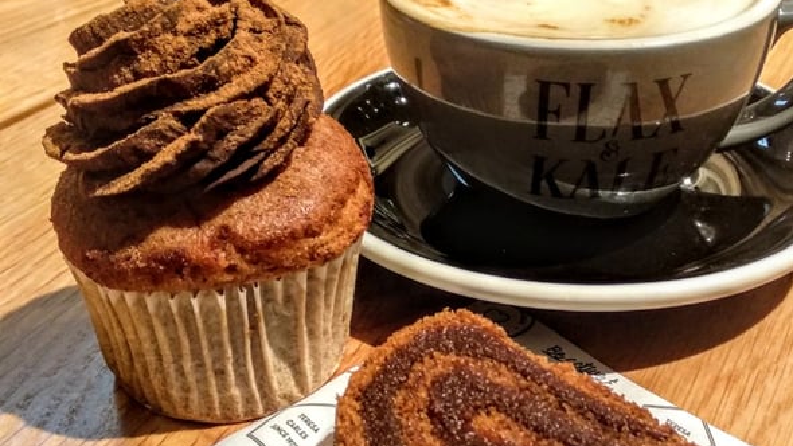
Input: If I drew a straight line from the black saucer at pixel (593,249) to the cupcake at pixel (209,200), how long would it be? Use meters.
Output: 0.106 meters
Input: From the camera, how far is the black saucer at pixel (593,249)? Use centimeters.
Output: 38.6 centimeters
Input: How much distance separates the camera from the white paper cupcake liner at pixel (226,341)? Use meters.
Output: 0.341 meters
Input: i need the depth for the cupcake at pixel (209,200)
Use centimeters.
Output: 33.0 centimeters
